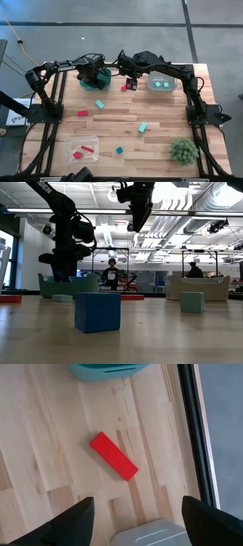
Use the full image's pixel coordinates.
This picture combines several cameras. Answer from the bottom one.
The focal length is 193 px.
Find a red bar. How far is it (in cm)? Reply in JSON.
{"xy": [114, 456], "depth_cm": 31.7}
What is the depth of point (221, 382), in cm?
139.4
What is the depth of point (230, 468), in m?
1.481
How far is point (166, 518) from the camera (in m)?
0.367
